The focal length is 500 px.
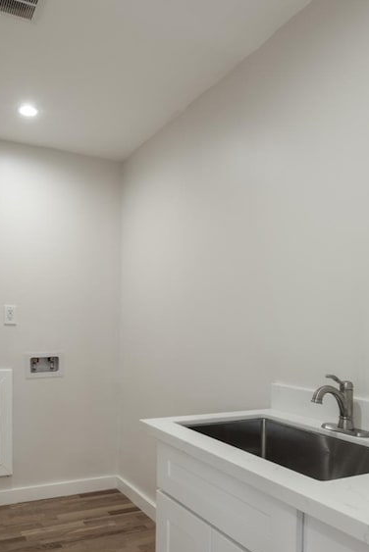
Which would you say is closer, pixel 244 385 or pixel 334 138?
pixel 334 138

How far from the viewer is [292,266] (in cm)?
212

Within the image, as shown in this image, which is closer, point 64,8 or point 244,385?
point 64,8

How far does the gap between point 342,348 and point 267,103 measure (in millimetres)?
1157

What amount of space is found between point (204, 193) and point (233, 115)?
45 cm

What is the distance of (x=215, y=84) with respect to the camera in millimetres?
2712

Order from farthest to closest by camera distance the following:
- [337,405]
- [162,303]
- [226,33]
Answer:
1. [162,303]
2. [226,33]
3. [337,405]

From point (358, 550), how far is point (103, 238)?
10.0 feet

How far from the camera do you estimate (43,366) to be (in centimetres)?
361

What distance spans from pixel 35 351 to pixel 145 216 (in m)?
1.26

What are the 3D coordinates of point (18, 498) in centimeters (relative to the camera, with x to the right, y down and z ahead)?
(-116, 155, 346)

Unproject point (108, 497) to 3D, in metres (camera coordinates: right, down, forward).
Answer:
(-0.55, 1.59, 3.62)

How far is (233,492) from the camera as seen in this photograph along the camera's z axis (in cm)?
150

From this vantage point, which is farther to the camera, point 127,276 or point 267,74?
point 127,276

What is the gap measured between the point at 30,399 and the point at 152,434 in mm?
1945

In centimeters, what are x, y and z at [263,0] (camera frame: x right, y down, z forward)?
(31, -111, 200)

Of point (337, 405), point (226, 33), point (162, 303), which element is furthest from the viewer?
point (162, 303)

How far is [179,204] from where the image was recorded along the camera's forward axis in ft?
10.0

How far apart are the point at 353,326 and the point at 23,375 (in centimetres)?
250

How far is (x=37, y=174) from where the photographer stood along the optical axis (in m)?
3.62

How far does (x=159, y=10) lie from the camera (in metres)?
2.04

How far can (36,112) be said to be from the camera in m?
3.03

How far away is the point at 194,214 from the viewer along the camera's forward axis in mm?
2875
